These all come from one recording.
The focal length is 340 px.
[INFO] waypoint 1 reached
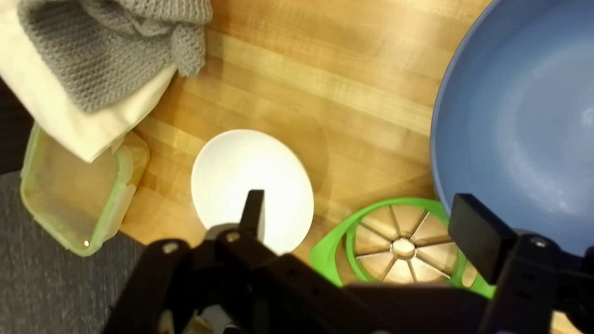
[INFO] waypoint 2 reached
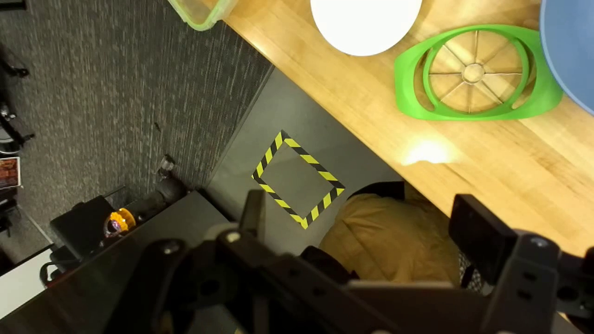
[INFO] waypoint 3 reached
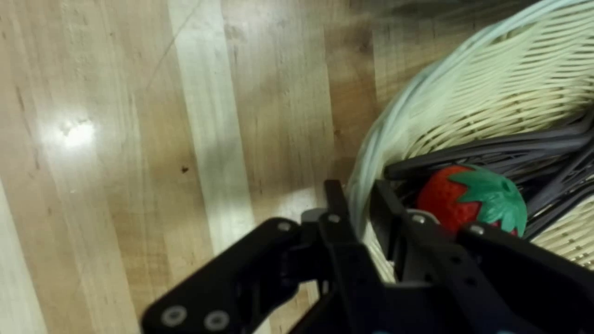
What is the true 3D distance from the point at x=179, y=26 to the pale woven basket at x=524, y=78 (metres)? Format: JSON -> {"value_m": 0.185}
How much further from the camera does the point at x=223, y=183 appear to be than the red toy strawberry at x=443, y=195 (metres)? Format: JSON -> {"value_m": 0.042}
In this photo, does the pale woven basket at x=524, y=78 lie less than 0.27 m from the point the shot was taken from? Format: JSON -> {"value": true}
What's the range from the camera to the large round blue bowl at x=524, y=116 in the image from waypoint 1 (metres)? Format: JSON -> {"value_m": 0.297}
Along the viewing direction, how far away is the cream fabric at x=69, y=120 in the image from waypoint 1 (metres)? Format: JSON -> {"value_m": 0.338}
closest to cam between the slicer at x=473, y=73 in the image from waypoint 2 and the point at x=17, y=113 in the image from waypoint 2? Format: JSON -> {"value": "slicer at x=473, y=73 in the image from waypoint 2"}
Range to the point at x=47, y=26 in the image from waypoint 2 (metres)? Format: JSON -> {"value_m": 2.817}
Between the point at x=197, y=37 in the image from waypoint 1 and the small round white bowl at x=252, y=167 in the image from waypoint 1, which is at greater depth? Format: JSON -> {"value": "small round white bowl at x=252, y=167 in the image from waypoint 1"}
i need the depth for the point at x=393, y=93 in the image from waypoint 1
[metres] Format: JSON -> {"value_m": 0.332}
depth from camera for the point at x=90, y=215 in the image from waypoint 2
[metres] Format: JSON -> {"value_m": 2.884}
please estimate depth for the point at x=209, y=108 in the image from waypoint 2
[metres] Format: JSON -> {"value_m": 2.212}
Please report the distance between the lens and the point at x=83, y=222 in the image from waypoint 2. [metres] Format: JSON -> {"value_m": 2.785}
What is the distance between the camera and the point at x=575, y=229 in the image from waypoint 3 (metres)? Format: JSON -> {"value_m": 0.208}
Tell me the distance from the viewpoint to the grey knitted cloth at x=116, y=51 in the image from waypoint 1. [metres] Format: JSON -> {"value_m": 0.350}
